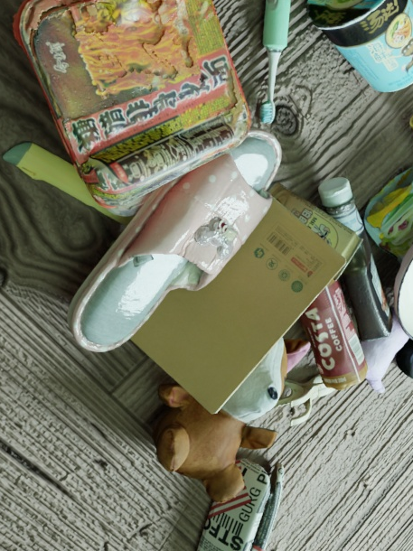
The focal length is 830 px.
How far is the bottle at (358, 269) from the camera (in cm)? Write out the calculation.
Endpoints: (331, 177), (378, 339)
Actual size ~ 19.5 cm
Size in pixels = sqrt((378 - 331)**2 + (339 - 177)**2) = 169 px
Distance = focal length * actual size / size in pixels = 830 * 19.5 / 169 = 95.8 cm
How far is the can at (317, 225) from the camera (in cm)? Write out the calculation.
Endpoints: (276, 183), (355, 251)
Actual size ~ 11.3 cm
Size in pixels = sqrt((355 - 276)**2 + (251 - 183)**2) = 104 px
Distance = focal length * actual size / size in pixels = 830 * 11.3 / 104 = 90.2 cm
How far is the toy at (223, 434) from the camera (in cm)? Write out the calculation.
Endpoints: (160, 463), (306, 341)
Actual size ~ 20.6 cm
Size in pixels = sqrt((306 - 160)**2 + (463 - 341)**2) = 190 px
Distance = focal length * actual size / size in pixels = 830 * 20.6 / 190 = 90.0 cm
